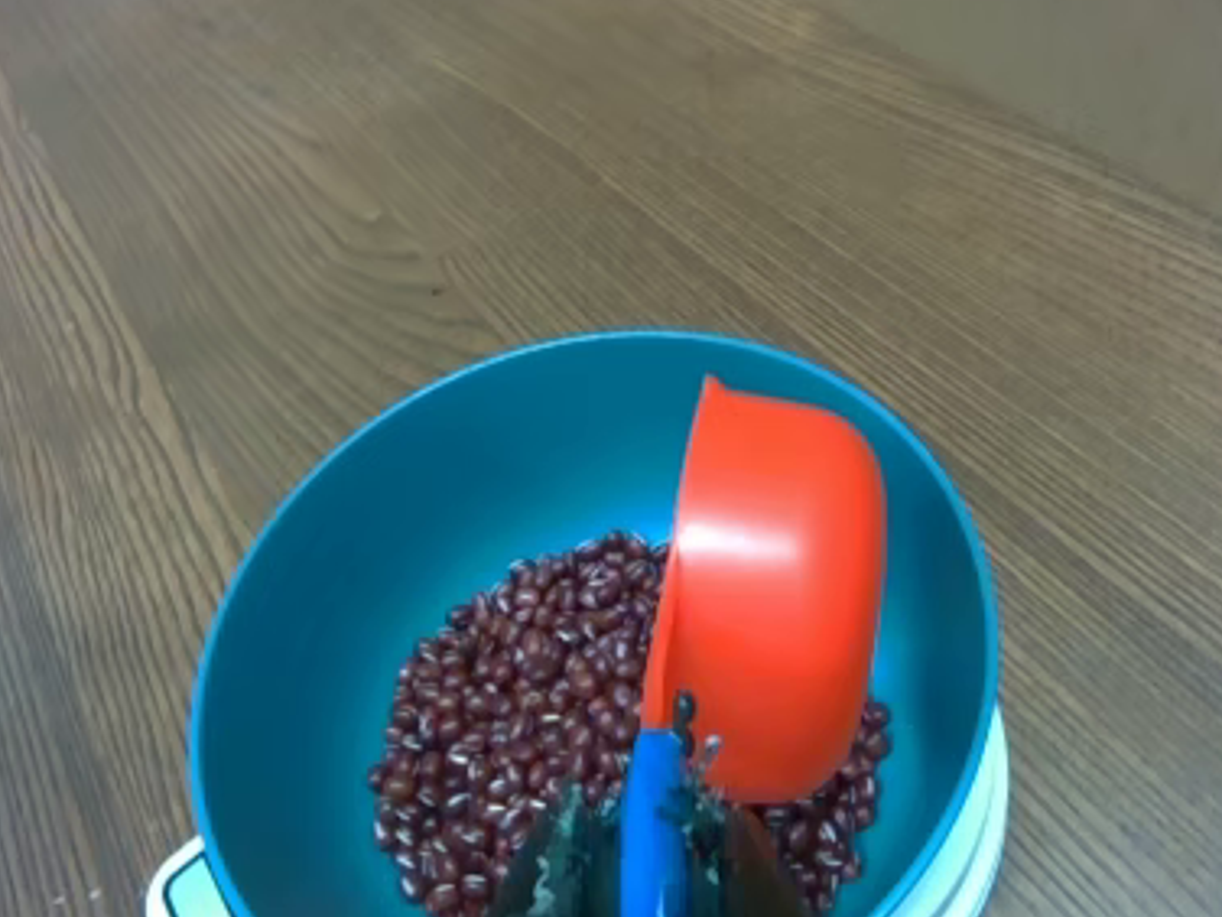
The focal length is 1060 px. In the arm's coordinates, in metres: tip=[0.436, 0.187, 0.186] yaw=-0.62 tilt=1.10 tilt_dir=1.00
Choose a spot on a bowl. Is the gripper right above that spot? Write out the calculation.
Bowl: at (521, 460)
Going straight down, the gripper lands at: (681, 864)
Gap right in the image ~ -0.057 m
Gap up in the image ~ 0.151 m
Image right, in the arm's axes = (cos(yaw), sin(yaw)) = (cos(-0.62), sin(-0.62)) = (0.814, -0.581)
Image up, in the arm's axes = (-sin(yaw), cos(yaw)) = (0.581, 0.814)
Move = gap right * image right + gap up * image up = -0.057 * (0.814, -0.581) + 0.151 * (0.581, 0.814) = (0.041, 0.156) m
Target = tip + move = (0.436, 0.187) + (0.041, 0.156) = (0.477, 0.343) m
Distance to move = sqrt(0.041**2 + 0.156**2) = 0.161 m
Lined up (within 0.02 m)? 0.161 >= 0.02, so no
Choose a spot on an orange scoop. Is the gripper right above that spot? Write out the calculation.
Orange scoop: at (768, 612)
Going straight down, the gripper lands at: (681, 864)
Gap right in the image ~ 0.009 m
Gap up in the image ~ 0.039 m
Image right, in the arm's axes = (cos(yaw), sin(yaw)) = (cos(-0.62), sin(-0.62)) = (0.814, -0.581)
Image up, in the arm's axes = (-sin(yaw), cos(yaw)) = (0.581, 0.814)
Move = gap right * image right + gap up * image up = 0.009 * (0.814, -0.581) + 0.039 * (0.581, 0.814) = (0.030, 0.027) m
Target = tip + move = (0.436, 0.187) + (0.030, 0.027) = (0.466, 0.214) m
Distance to move = sqrt(0.030**2 + 0.027**2) = 0.040 m
Lined up (within 0.02 m)? 0.040 >= 0.02, so no
